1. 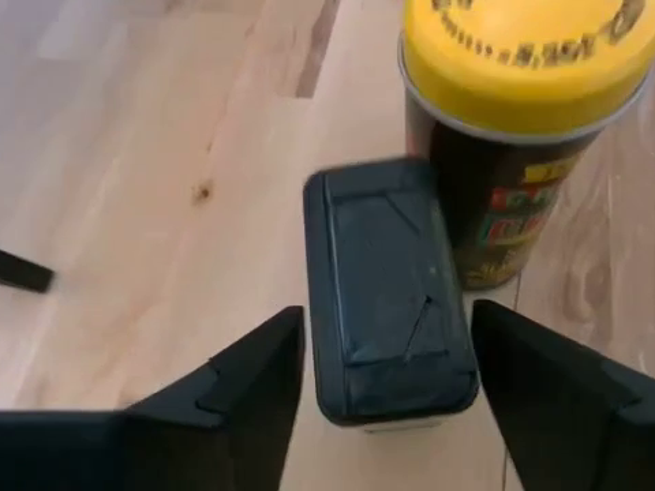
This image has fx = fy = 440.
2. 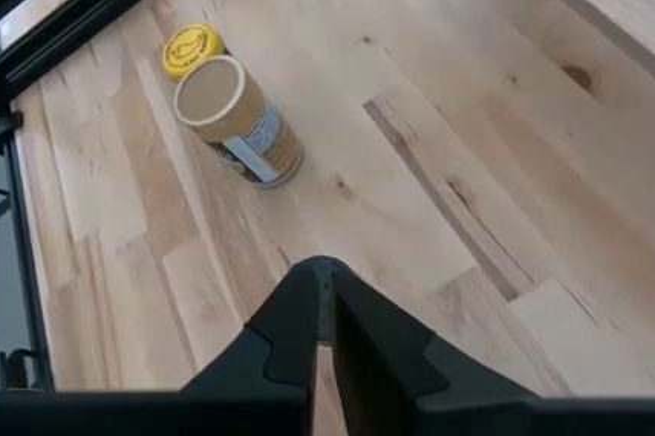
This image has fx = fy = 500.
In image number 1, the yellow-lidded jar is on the right.
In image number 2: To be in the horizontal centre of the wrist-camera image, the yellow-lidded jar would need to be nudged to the right.
